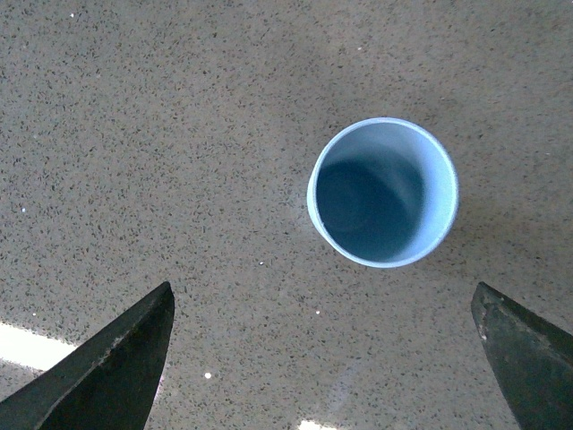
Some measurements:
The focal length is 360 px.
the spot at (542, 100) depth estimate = 30.1 cm
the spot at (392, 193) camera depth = 25.7 cm
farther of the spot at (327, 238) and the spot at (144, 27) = The spot at (144, 27)
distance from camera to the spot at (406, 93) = 29.4 cm
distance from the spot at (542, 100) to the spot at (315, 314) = 26.3 cm
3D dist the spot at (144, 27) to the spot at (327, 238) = 23.4 cm
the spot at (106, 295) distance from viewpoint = 27.5 cm
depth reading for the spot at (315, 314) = 28.3 cm
